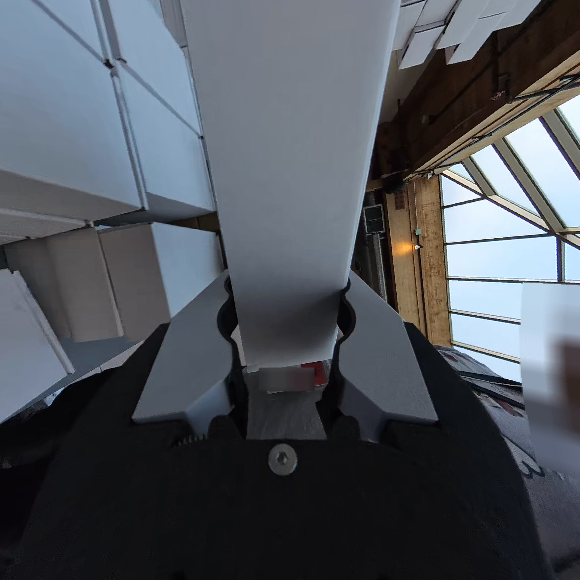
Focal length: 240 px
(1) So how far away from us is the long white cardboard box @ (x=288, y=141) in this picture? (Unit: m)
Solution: about 0.074 m
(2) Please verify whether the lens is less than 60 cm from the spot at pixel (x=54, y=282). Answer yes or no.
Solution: yes
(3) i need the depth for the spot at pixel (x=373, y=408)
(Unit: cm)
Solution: about 6.4 cm
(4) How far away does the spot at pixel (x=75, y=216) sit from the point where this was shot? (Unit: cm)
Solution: about 19.2 cm
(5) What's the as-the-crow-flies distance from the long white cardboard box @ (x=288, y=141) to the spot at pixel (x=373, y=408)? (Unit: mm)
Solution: about 80 mm
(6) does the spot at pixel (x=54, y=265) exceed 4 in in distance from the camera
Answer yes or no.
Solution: yes
